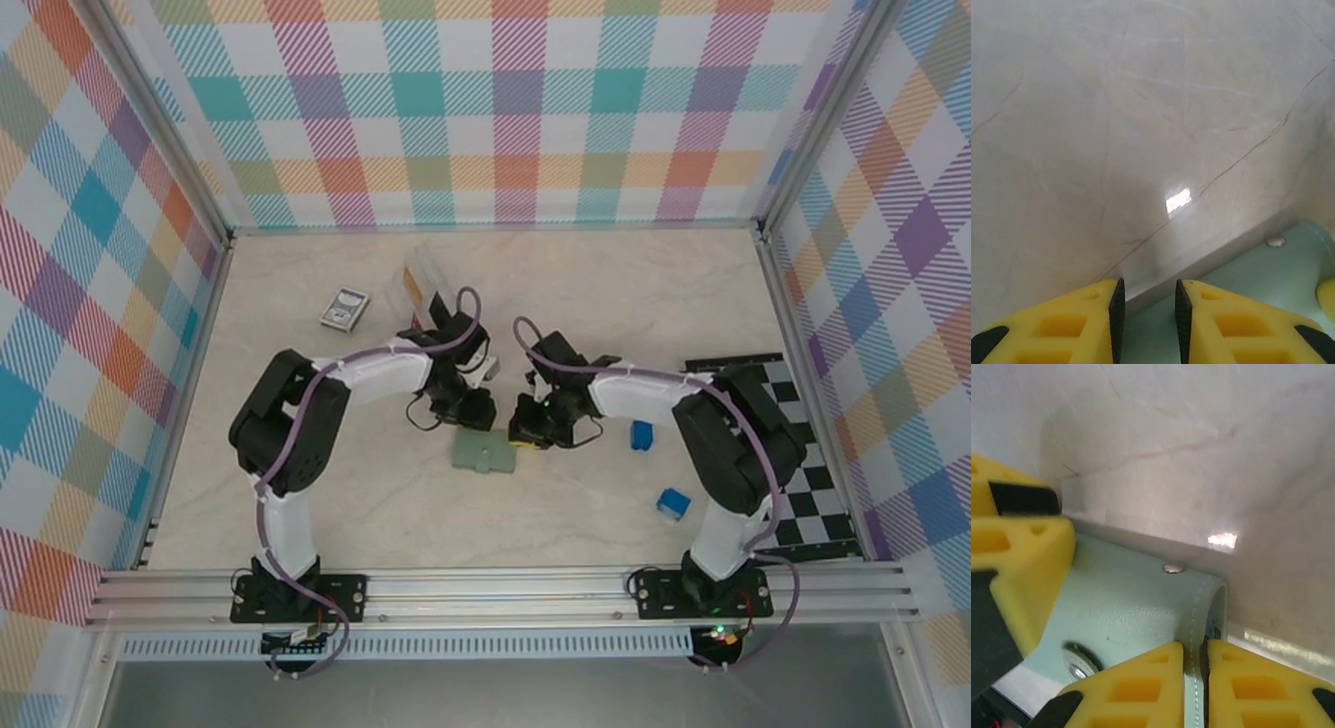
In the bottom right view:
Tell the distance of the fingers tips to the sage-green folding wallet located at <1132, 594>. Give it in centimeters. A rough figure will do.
about 3 centimeters

